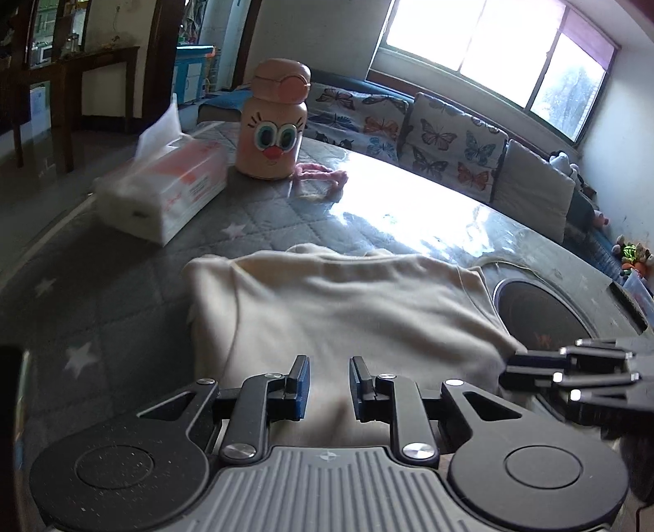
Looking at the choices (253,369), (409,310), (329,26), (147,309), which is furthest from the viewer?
(329,26)

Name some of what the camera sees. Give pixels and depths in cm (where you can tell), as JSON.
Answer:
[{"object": "grey quilted table cover", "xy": [121, 308], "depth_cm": 18.8}, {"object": "black round cooktop", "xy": [542, 312], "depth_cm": 34.1}, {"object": "cream garment", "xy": [348, 308], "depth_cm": 21.7}, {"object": "tissue box", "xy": [170, 192], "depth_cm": 22.8}, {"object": "pink fuzzy band", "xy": [323, 174]}, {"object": "pink cartoon-face bottle", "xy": [274, 130], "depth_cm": 33.4}]

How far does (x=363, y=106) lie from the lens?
5.143ft

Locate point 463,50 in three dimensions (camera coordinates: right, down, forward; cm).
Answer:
(115.9, -189.8, 197.9)

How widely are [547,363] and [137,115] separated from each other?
2871 millimetres

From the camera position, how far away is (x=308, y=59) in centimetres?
164.1

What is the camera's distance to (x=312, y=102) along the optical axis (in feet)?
5.19

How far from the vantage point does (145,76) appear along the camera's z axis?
1.80 m

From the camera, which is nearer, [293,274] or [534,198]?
[293,274]

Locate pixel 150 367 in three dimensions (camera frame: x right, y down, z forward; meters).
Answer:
(-0.113, 0.062, 0.165)

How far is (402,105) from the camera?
1.57 m

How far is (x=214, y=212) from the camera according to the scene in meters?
0.30

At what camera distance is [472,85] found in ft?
6.67

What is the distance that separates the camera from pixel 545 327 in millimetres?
319

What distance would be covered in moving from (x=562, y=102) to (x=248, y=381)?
335.4 centimetres

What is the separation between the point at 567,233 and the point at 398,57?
1.86 m

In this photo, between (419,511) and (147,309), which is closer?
(419,511)

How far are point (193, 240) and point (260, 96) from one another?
189mm
